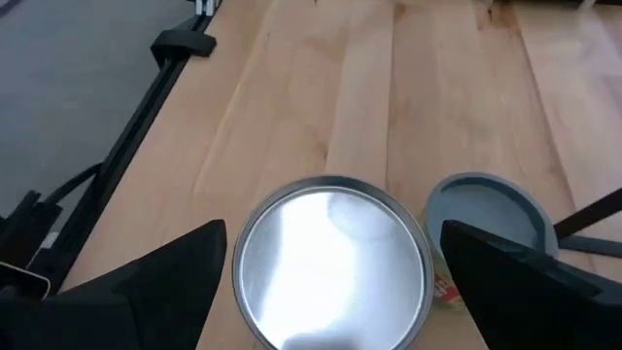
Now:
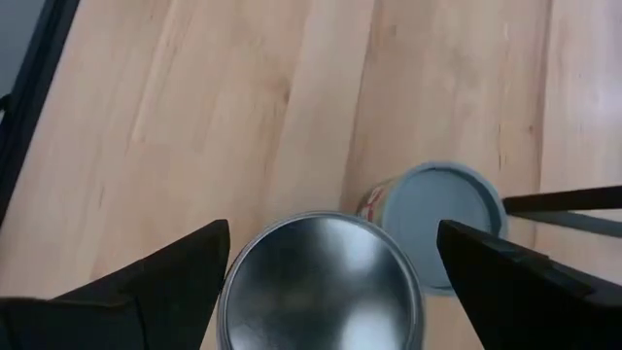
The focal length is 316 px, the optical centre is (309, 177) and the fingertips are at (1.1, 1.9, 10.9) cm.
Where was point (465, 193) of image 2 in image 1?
[503, 202]
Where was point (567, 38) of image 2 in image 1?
[558, 104]
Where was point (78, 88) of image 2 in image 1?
[154, 157]
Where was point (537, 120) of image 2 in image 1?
[555, 162]
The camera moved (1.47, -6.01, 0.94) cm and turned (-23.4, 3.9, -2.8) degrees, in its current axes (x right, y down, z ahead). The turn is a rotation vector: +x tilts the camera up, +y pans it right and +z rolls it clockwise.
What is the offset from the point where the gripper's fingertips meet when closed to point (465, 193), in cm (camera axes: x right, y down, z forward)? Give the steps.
In image 1: (503, 202)
Lens distortion: small
Corrected for the turn = (503, 202) rotated by (23.4, -3.9, 2.8) degrees = (484, 80)
Shift in y = 80 - 193 = -113 px
Pixels from centre = 80 - 177 = -97 px
Depth = (focal length * move down - pixels from centre * move ahead) / shift = (316 * (-6.01) - (-97) * 0.94) / (-113) = (-1899.16 - (-91.18)) / (-113) = -1807.98 / (-113) = 16.0 cm
Right of the camera = (x - centre x) * depth / focal length = (465 - 309) * 16.0 / 316 = 7.9 cm
Down from the camera = (y - centre y) * depth / focal length = (193 - 177) * 16.0 / 316 = 0.8 cm
Offset = (right, down, depth) - fingertips = (7.9, 0.8, 16.0) - (1.1, 1.9, 10.9) = (6.8, -1.1, 5.1) cm
Between the fingers? no
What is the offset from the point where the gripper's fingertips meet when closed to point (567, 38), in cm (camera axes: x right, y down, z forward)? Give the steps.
In image 1: (558, 104)
Lens distortion: small
Corrected for the turn = (558, 104) rotated by (23.4, -3.9, 2.8) degrees = (575, -32)
Shift in y = -32 - 38 = -70 px
Pixels from centre = -32 - 177 = -209 px
Depth = (focal length * move down - pixels from centre * move ahead) / shift = (316 * (-6.01) - (-209) * 0.94) / (-70) = (-1899.16 - (-196.46)) / (-70) = -1702.7 / (-70) = 24.3 cm
Right of the camera: about 20.1 cm
Down from the camera: about -10.8 cm
Offset = (right, down, depth) - fingertips = (20.1, -10.8, 24.3) - (1.1, 1.9, 10.9) = (19.0, -12.7, 13.4) cm
Between the fingers? no
